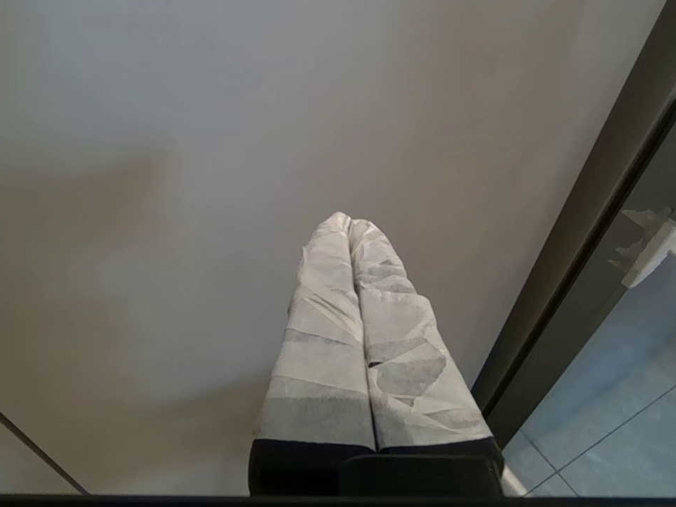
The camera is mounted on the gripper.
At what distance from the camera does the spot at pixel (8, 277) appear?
That's 0.209 m.
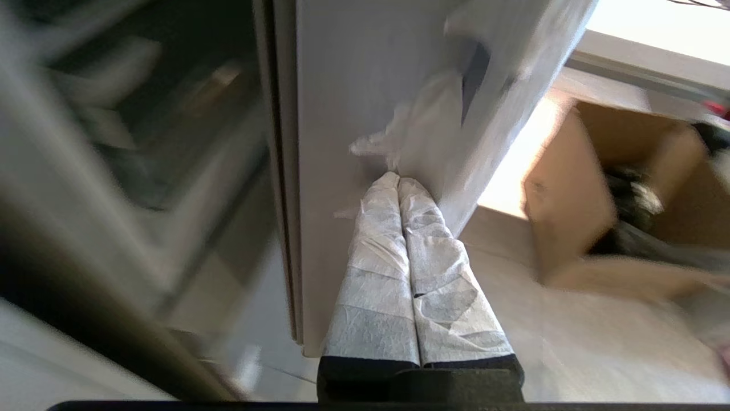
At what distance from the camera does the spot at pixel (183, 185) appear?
That's 0.356 m.
